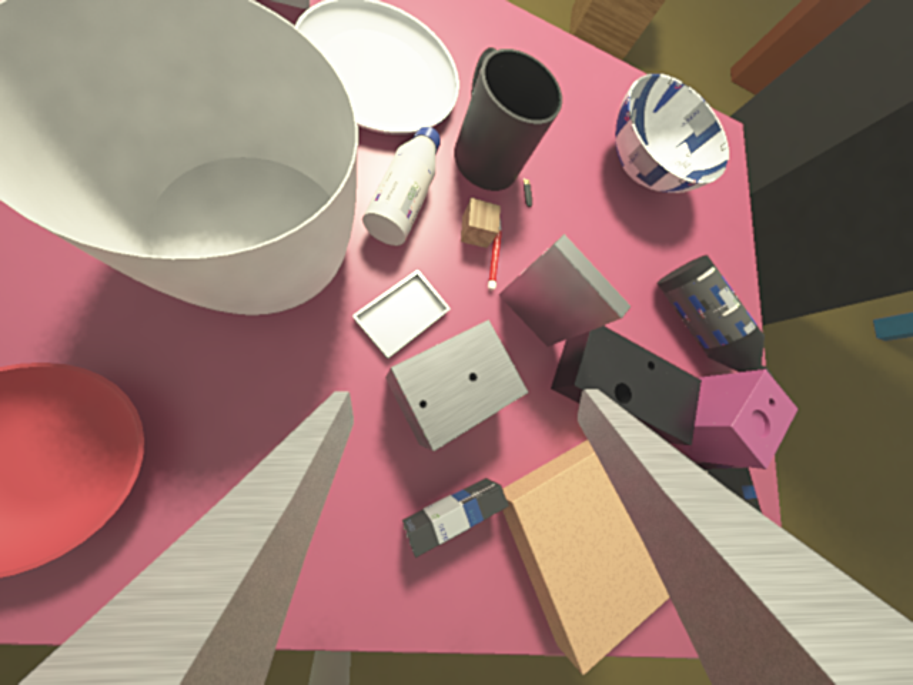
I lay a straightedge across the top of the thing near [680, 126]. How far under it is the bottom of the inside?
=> ~69 millimetres
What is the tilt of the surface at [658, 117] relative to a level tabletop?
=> ~49°
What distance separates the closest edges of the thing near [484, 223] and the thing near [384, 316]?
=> ~71 millimetres
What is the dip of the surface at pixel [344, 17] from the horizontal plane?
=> ~25°
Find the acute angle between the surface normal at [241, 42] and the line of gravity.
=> ~89°
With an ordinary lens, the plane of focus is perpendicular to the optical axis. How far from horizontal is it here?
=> ~21°
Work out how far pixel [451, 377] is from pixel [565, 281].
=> ~134 millimetres
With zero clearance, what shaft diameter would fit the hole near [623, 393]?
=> ~23 millimetres
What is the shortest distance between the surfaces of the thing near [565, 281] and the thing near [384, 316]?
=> ~67 millimetres
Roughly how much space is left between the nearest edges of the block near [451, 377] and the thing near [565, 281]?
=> ~66 millimetres
